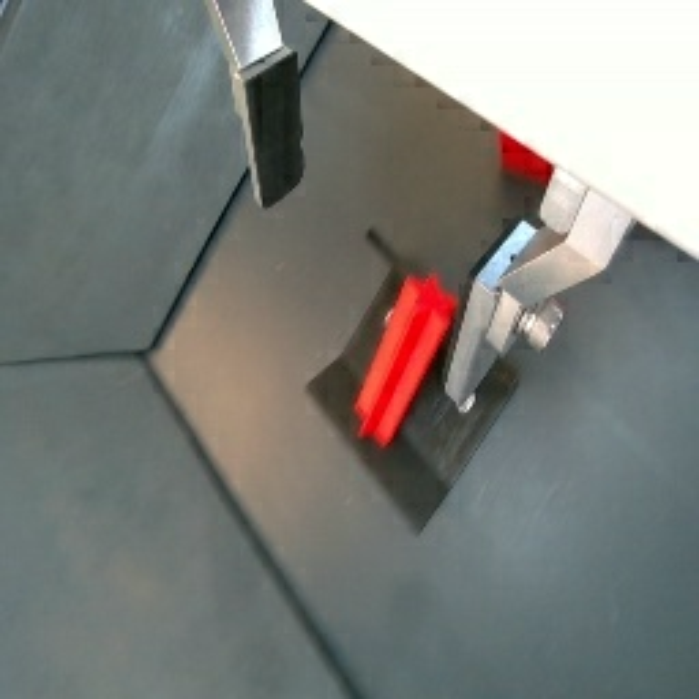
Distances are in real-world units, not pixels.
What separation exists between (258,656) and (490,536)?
19.4cm

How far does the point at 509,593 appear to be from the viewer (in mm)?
305

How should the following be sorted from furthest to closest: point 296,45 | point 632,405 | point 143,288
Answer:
point 143,288 → point 296,45 → point 632,405

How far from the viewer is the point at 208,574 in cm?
35.9

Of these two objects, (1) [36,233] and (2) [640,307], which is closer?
(2) [640,307]

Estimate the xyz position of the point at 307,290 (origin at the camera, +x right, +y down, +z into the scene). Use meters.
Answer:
(-0.031, -0.040, 0.386)

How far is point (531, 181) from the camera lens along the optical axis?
0.320 meters

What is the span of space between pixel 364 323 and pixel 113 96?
27.0cm

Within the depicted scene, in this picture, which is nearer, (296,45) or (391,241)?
(391,241)

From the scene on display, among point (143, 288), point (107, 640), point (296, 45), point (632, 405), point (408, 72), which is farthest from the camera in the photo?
point (143, 288)

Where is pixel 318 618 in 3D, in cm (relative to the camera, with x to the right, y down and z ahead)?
(-2.0, 17.1, 35.9)

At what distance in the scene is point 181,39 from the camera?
14.68 inches

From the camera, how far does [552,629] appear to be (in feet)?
0.961

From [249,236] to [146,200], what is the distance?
10.1 centimetres

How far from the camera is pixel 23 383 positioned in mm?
417

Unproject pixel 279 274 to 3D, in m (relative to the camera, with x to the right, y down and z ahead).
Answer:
(-0.058, -0.053, 0.399)

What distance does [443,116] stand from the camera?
35.0 centimetres

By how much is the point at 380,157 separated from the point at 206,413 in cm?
24.6

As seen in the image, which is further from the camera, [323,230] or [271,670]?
[323,230]

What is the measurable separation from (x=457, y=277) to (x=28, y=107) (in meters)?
0.382

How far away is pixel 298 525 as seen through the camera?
37.2 cm

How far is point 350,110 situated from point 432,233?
118 mm

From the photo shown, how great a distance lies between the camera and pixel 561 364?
0.304 metres
